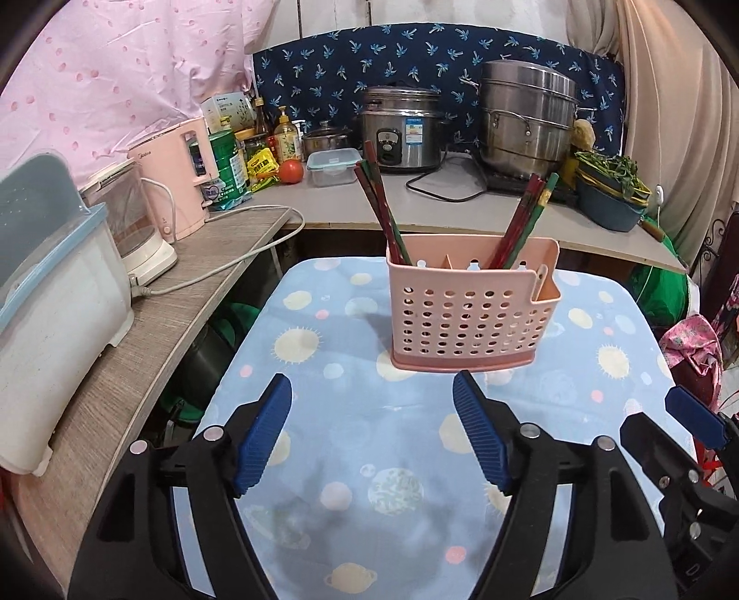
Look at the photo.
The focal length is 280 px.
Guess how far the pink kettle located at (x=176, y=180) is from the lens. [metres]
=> Roughly 0.448 meters
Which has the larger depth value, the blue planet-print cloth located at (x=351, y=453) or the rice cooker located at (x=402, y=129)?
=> The rice cooker
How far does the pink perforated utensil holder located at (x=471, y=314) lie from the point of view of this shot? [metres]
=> Roughly 0.261 meters
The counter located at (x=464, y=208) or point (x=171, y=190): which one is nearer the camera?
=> Point (x=171, y=190)
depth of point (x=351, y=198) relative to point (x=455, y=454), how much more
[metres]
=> Roughly 0.396 meters
